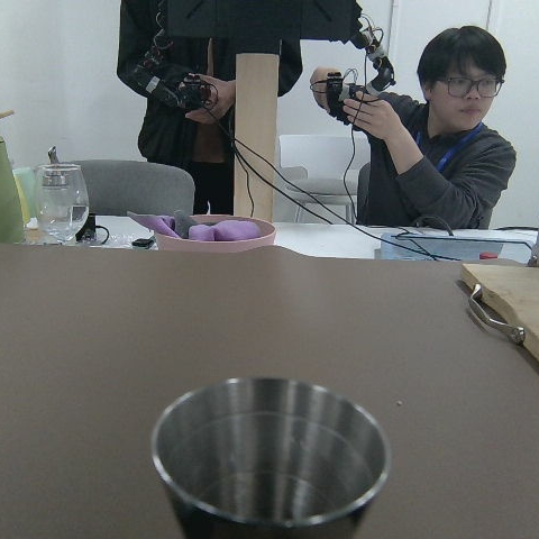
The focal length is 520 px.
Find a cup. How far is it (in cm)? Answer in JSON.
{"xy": [259, 457], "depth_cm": 12.7}
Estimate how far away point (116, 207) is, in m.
1.404
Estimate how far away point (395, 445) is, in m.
0.293
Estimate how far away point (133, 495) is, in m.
0.250
